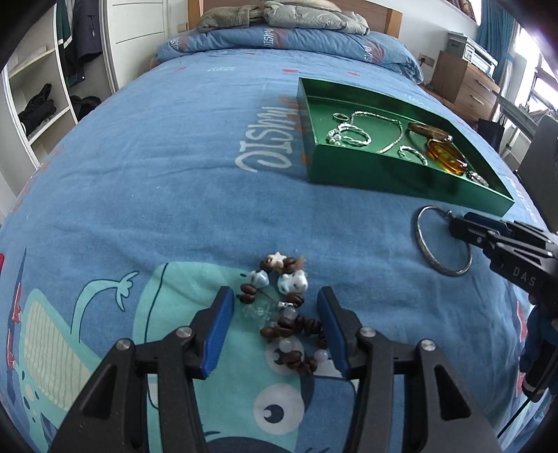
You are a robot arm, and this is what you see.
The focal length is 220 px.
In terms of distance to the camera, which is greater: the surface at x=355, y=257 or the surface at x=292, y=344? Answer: The surface at x=355, y=257, I'd say.
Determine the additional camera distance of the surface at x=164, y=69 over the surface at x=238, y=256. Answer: Estimated 43.2 centimeters.
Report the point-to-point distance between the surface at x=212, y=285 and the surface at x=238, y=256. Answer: About 2.4 centimeters apart.
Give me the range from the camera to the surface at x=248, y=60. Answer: 51.6 centimeters, roughly.
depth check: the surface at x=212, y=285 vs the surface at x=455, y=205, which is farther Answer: the surface at x=455, y=205
